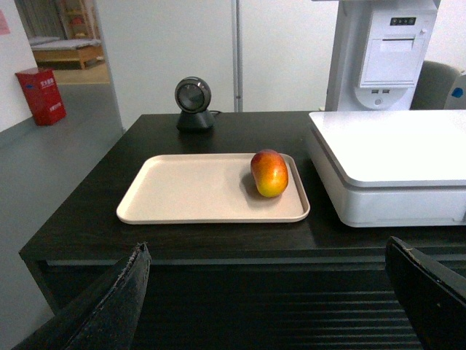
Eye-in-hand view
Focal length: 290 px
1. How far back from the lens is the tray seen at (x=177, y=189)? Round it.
About 52cm.
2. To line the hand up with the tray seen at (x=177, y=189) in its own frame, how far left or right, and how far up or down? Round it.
It's 12cm left and 21cm down in the gripper's frame.
